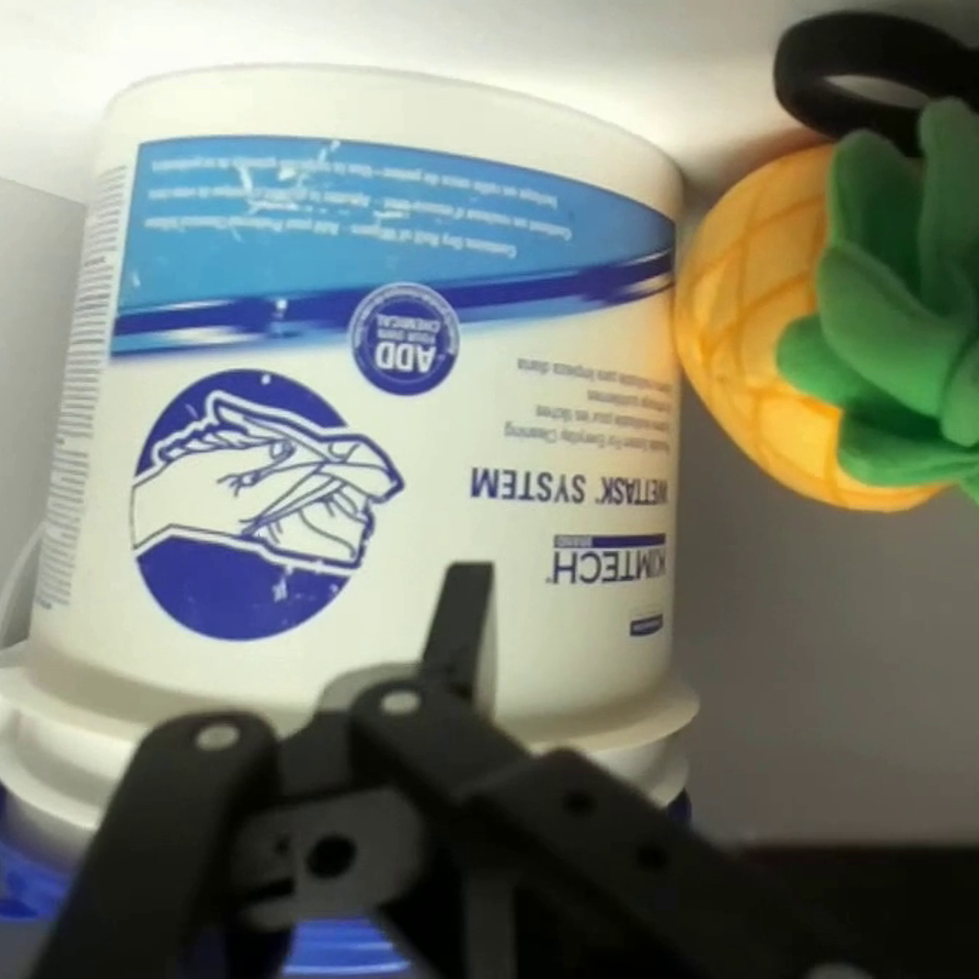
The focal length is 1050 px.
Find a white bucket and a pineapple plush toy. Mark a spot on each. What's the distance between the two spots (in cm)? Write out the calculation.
White bucket: pixel (370, 384), depth ≈ 21.7 cm
Pineapple plush toy: pixel (896, 324), depth ≈ 15.3 cm
Gap in the image plane ≈ 8.9 cm
Depth gap = 21.7 − 15.3 = 6.4 cm
Total distance = √(gap in the image plane² + depth gap²) = √(8.9² + 6.4²) = 11.0 cm
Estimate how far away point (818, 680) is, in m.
0.413
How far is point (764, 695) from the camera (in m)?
0.421
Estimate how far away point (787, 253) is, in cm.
21.5
